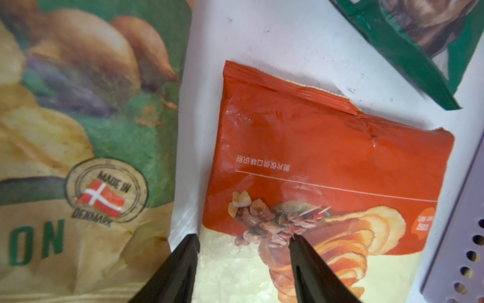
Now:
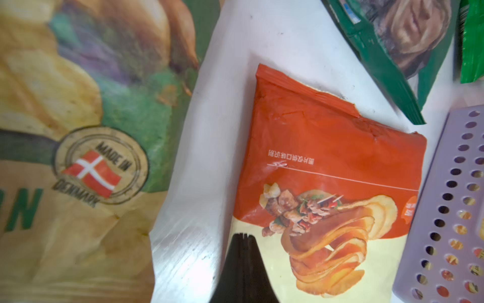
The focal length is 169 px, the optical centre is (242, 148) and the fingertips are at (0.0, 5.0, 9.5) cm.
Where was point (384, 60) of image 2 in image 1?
[397, 40]
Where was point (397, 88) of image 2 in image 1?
[419, 70]
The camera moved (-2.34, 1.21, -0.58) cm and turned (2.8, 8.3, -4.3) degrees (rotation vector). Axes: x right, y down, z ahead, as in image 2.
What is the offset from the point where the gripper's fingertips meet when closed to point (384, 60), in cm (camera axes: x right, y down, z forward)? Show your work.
Match in image 1: (397, 40)
Lens distortion: small
With the camera's turn undone = (397, 40) rotated by (-2.8, -8.3, 4.3) degrees = (360, 72)
Parallax in x = 360 - 384 = -24 px
Pixels from centre = 360 - 242 = 118 px
Depth = (focal length * move right - pixels from centre * move ahead) / parallax = (169 * (-2.34) - 118 * (-0.58)) / (-24) = (-395.46 - (-68.44)) / (-24) = -327.02 / (-24) = 13.6 cm
Right of the camera ~ 11.4 cm
Down from the camera ~ -6.7 cm
Offset = (right, down, depth) - fingertips = (11.4, -6.7, 13.6) - (0.0, 5.0, 9.5) = (11.4, -11.7, 4.1) cm
Between the fingers? no
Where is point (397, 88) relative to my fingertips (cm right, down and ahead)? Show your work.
Match in image 1: (419, 70)
Lens distortion: small
With the camera's turn undone = (419, 70) rotated by (-2.8, -8.3, 4.3) degrees = (376, 99)
Parallax in x = 376 - 397 = -21 px
Pixels from centre = 376 - 242 = 134 px
Depth = (focal length * move right - pixels from centre * move ahead) / parallax = (169 * (-2.34) - 134 * (-0.58)) / (-21) = (-395.46 - (-77.72)) / (-21) = -317.74 / (-21) = 15.1 cm
Right of the camera ~ 13.9 cm
Down from the camera ~ -5.1 cm
Offset = (right, down, depth) - fingertips = (13.9, -5.1, 15.1) - (0.0, 5.0, 9.5) = (13.9, -10.1, 5.6) cm
Between the fingers? no
